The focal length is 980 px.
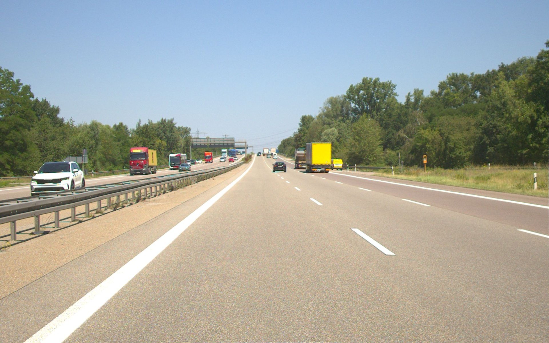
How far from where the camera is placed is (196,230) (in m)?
20.8

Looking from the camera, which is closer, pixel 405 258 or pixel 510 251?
pixel 405 258

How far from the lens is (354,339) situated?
8.37 meters

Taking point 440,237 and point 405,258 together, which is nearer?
point 405,258

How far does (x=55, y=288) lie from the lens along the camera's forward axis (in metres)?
11.5

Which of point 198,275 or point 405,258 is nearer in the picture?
point 198,275

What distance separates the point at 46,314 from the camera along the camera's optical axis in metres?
9.61

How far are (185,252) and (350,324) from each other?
24.0ft

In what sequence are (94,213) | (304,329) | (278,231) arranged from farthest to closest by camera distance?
(94,213) > (278,231) > (304,329)

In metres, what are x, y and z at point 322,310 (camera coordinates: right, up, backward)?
(0.51, -1.44, -9.97)

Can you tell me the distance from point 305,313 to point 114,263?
5276 millimetres

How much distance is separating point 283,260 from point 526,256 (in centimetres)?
407

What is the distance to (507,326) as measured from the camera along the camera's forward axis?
359 inches

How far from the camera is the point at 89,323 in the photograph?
29.6 feet

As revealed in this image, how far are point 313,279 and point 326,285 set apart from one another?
0.76 m

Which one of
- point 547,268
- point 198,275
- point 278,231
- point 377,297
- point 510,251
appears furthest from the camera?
point 278,231

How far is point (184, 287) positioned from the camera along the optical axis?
1163 cm

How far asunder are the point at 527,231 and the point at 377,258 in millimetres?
7261

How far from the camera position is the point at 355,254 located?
15.8m

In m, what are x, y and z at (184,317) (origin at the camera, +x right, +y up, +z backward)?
(-0.84, -1.43, -9.39)

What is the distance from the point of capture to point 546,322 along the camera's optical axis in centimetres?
931

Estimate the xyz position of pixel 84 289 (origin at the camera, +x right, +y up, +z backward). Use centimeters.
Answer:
(-219, -141, -1139)

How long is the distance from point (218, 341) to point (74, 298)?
293cm
